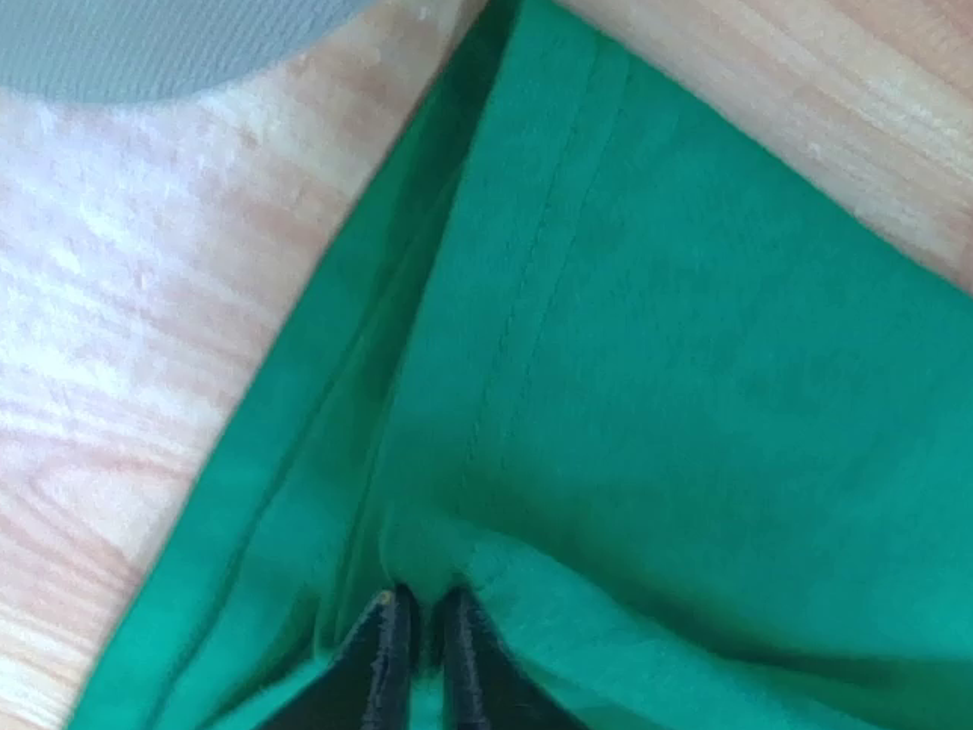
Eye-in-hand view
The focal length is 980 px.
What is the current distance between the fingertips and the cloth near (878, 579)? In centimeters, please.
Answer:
10.8 centimeters.
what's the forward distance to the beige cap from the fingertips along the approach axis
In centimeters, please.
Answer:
4.2 centimeters.
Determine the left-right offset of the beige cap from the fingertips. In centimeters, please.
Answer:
Left by 4.4 centimeters.
